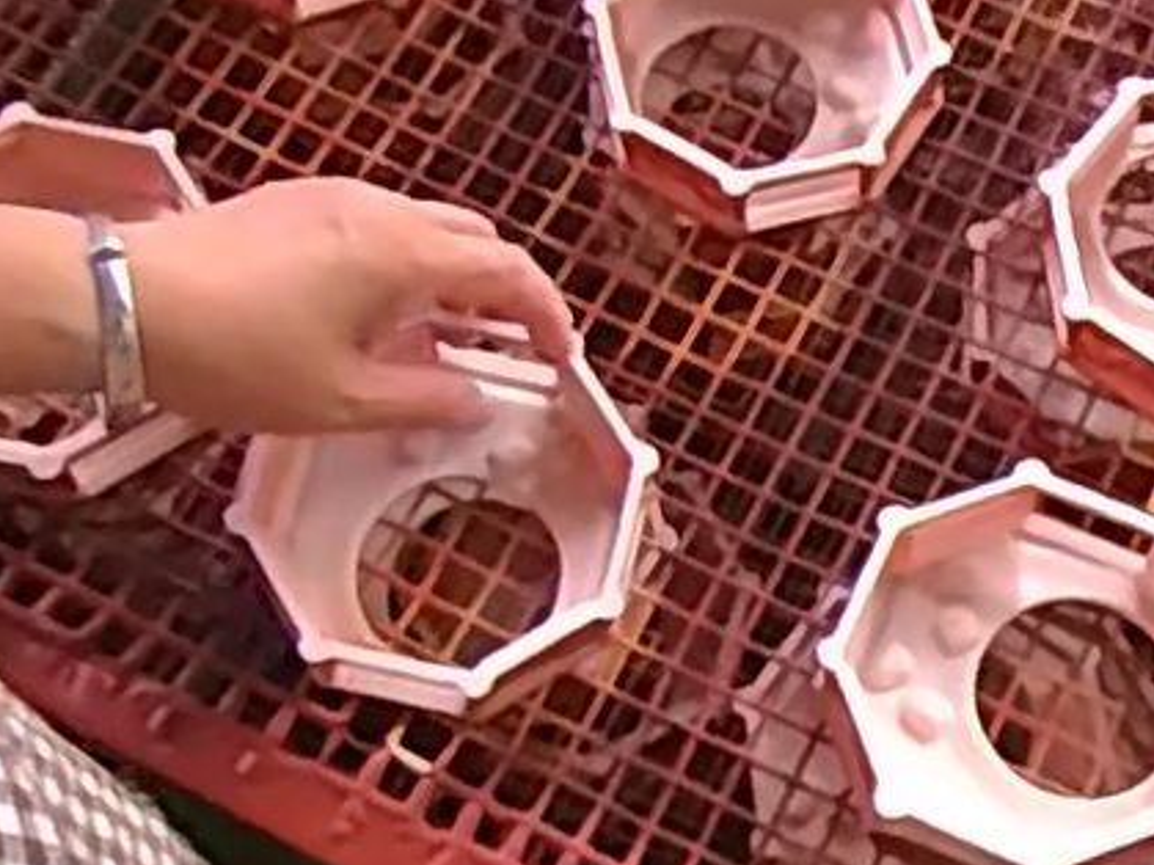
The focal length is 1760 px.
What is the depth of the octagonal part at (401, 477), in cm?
54.1
